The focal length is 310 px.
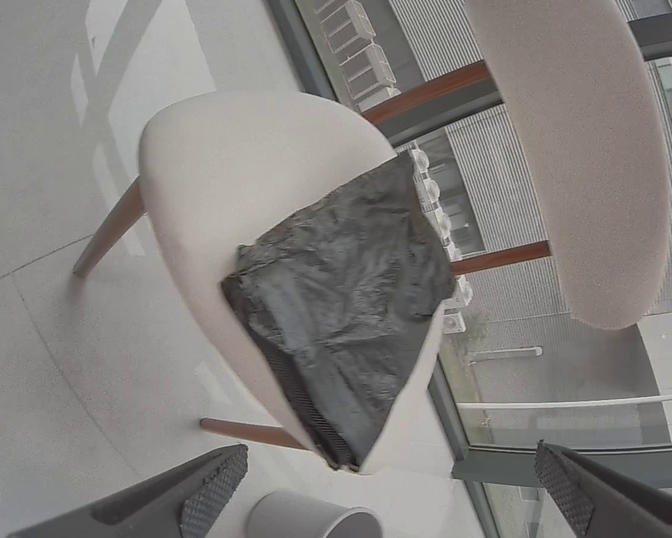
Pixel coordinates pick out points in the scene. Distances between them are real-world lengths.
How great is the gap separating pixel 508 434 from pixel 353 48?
1586 mm

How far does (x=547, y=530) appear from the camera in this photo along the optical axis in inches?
45.17

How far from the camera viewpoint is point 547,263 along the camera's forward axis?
806 millimetres

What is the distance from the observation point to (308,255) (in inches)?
9.48

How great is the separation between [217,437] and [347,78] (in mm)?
1047

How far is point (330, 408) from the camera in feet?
0.708

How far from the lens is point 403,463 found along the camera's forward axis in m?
0.959

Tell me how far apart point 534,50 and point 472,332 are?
956 millimetres

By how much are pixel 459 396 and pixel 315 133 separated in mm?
1227

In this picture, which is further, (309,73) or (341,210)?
(309,73)

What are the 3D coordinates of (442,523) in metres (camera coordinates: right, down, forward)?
(0.440, 1.120, 1.047)

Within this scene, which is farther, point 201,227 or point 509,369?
point 509,369

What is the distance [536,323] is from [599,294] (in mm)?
671

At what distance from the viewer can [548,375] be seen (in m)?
0.913

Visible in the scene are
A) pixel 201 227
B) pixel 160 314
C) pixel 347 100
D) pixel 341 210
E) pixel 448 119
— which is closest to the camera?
pixel 201 227

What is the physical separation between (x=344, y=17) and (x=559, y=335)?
49.23 inches

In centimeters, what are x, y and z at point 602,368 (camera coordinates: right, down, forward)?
(89.8, 32.5, 78.2)

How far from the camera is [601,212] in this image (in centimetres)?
29.2

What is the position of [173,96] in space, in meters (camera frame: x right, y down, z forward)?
(-0.368, -0.385, 0.620)

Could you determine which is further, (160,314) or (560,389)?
(560,389)

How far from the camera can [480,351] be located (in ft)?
3.421

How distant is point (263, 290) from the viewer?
0.681 feet

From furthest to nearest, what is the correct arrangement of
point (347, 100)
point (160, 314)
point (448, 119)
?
point (347, 100), point (448, 119), point (160, 314)
